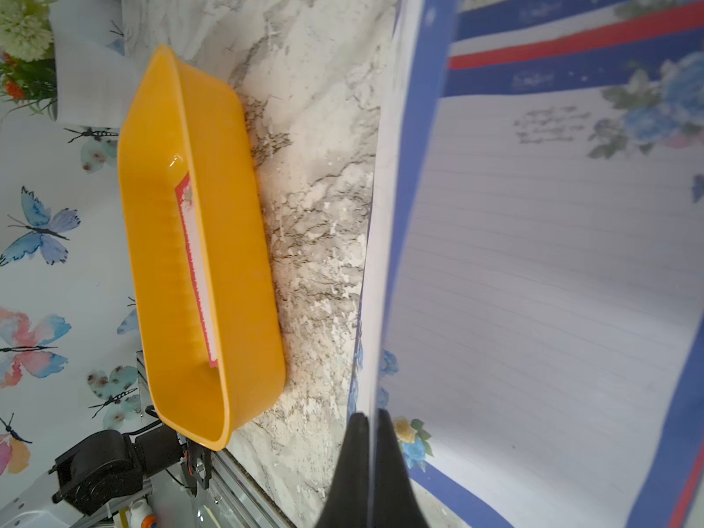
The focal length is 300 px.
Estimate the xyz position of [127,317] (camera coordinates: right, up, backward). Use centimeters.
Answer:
(-52.8, -11.8, -71.4)

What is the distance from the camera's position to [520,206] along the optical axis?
15.0cm

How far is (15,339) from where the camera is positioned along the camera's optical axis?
59.0 centimetres

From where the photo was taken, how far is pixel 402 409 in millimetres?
211

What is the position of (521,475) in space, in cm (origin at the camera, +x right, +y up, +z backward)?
(9.4, -10.9, -16.1)

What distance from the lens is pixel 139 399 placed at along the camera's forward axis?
747mm

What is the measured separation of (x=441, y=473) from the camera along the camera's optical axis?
0.195 meters

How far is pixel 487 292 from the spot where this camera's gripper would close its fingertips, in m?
0.107

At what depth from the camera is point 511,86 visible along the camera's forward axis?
14.8 cm

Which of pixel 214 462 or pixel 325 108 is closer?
pixel 325 108

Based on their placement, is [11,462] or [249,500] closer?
[249,500]

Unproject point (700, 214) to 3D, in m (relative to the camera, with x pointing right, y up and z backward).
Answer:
(0.134, 0.018, -0.108)

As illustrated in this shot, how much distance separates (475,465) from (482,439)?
1.8cm

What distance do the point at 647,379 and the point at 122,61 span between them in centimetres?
69.9

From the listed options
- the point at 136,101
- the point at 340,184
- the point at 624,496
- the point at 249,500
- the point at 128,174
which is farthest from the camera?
the point at 128,174

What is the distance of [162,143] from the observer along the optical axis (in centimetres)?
40.2

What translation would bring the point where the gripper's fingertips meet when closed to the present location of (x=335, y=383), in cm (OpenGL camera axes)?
(-1.7, -4.8, -16.6)

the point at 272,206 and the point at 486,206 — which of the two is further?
the point at 272,206

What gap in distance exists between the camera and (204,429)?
0.307 meters

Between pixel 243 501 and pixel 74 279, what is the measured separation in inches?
22.27

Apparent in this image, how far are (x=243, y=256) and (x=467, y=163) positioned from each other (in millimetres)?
205

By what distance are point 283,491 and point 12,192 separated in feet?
2.298

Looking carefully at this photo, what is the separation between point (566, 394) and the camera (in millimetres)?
143

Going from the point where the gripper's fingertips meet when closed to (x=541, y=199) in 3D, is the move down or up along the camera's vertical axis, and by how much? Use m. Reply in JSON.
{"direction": "up", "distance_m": 0.080}

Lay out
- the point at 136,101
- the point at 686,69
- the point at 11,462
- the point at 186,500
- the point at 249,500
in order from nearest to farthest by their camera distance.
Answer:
the point at 686,69 < the point at 136,101 < the point at 249,500 < the point at 186,500 < the point at 11,462

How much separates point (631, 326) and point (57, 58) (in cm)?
65.6

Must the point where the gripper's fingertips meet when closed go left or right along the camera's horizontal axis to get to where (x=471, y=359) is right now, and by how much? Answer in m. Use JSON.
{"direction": "right", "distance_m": 0.068}
